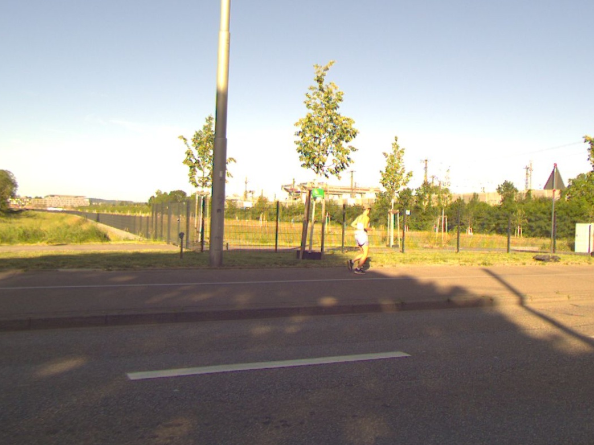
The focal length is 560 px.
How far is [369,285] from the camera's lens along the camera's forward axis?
10594 mm

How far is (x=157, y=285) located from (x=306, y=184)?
7722mm

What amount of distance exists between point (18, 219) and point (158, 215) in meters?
5.54

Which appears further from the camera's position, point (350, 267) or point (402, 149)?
point (402, 149)

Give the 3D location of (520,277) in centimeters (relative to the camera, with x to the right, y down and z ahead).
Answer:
(500, 119, 1264)

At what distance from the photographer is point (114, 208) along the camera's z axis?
142 ft

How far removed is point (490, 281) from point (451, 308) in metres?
3.15

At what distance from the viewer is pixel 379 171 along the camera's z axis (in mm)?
31679

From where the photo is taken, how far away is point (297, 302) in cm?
918

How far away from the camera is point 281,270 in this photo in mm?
12011

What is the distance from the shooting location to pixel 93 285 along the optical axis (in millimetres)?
8956

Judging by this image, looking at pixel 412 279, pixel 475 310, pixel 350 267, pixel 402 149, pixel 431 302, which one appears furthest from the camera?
pixel 402 149

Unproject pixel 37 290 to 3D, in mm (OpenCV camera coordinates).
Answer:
(-3853, 967, 8324)

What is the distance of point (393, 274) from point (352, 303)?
278 centimetres

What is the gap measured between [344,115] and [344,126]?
12.7 inches

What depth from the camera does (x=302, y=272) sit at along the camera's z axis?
38.5 feet

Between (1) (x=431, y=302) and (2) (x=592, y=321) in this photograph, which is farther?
(1) (x=431, y=302)

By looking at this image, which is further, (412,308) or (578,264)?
(578,264)

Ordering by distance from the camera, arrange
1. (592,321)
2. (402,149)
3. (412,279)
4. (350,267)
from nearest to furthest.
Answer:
(592,321), (412,279), (350,267), (402,149)

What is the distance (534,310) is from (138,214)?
24.9 meters

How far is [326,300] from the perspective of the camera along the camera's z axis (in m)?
9.47

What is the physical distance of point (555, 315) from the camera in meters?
8.73

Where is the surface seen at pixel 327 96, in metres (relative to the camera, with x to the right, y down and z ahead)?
(0.89, -3.53, 16.21)
